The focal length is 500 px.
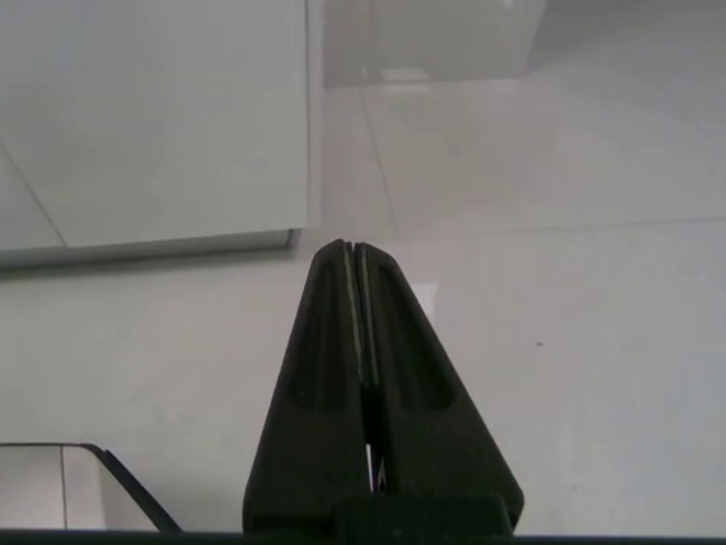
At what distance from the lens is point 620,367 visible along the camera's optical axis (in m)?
0.830

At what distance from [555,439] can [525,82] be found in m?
0.865

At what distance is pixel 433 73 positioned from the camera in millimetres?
1241

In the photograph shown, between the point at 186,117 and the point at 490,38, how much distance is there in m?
0.862

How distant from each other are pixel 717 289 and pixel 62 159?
1.090 metres

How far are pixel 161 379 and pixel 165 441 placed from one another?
0.097 metres

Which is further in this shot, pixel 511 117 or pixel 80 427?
pixel 511 117

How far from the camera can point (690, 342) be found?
86.8cm

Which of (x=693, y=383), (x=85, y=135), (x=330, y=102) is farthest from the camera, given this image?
(x=330, y=102)

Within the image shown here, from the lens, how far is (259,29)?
21.29 inches

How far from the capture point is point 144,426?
693 millimetres

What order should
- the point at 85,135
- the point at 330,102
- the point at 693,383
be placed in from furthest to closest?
1. the point at 330,102
2. the point at 693,383
3. the point at 85,135

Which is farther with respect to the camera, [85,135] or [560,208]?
[560,208]

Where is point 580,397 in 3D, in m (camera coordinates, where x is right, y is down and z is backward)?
(0.331, 0.192, -0.793)

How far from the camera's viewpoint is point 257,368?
29.94 inches

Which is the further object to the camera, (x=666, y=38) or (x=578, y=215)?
(x=666, y=38)

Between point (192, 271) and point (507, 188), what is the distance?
640 millimetres

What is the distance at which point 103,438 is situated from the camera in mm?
676

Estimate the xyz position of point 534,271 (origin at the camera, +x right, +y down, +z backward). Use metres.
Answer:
(0.305, -0.001, -0.921)

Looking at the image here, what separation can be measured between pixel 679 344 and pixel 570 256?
22.0cm

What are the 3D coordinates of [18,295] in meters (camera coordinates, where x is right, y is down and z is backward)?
(-0.587, 0.040, -0.790)

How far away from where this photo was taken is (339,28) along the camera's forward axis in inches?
43.60

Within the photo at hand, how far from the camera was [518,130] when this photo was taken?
1.137 m
